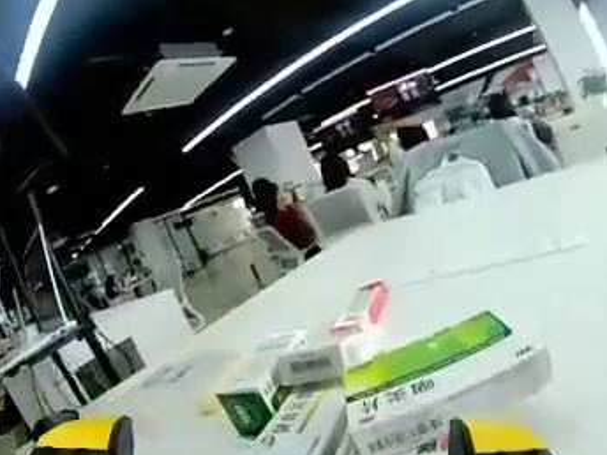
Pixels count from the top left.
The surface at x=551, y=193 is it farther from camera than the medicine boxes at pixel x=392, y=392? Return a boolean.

true

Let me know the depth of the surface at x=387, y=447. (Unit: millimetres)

171 millimetres, roughly.

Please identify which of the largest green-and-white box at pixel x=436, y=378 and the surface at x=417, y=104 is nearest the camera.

The largest green-and-white box at pixel x=436, y=378 is the nearer one.

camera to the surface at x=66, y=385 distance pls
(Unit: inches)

The surface at x=66, y=385 sits about 56 inches away.

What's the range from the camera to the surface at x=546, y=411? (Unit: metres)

I'd say 0.18 metres.

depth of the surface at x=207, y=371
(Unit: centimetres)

The camera is 47 centimetres from the surface at x=207, y=371.

